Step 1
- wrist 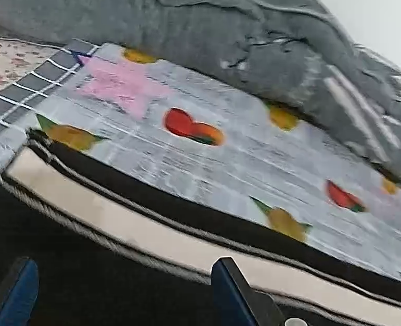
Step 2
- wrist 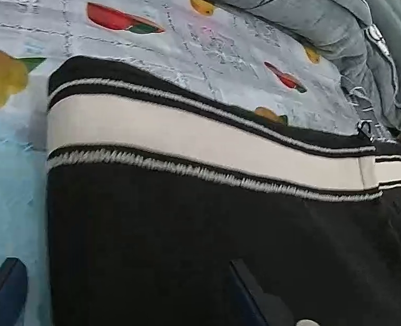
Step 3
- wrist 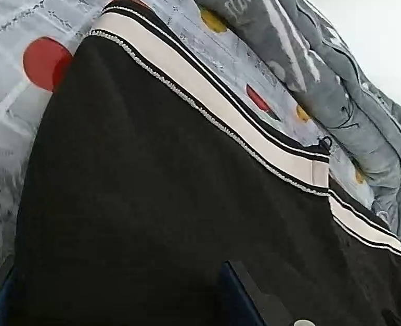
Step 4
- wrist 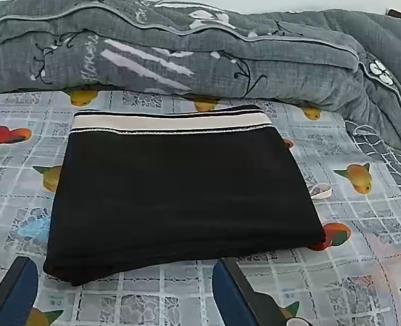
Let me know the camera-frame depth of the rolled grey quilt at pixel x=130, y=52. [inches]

22.5 in

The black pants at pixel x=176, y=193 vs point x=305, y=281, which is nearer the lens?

Point x=305, y=281

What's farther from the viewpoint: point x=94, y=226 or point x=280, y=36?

Point x=280, y=36

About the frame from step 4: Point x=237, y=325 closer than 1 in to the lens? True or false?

False

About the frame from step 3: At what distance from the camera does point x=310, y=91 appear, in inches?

22.3 in

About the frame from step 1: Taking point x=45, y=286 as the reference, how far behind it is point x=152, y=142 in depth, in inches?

7.1 in

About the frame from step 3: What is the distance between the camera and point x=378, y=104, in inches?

24.6 in

